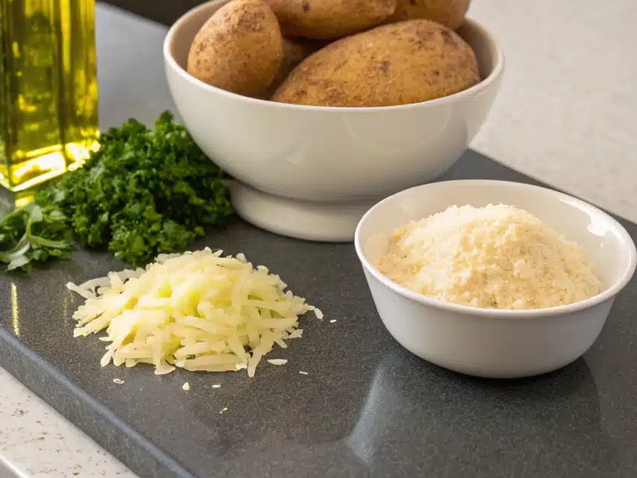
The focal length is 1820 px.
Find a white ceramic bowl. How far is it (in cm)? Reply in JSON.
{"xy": [325, 141], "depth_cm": 98.5}
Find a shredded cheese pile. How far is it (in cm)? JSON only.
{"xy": [190, 314], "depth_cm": 93.0}
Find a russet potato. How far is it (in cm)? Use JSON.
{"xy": [383, 67], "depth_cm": 99.5}
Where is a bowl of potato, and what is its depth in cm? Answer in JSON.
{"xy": [334, 69], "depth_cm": 100.1}
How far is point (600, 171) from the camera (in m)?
1.180
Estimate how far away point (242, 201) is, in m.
1.065
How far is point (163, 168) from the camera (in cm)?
104.7
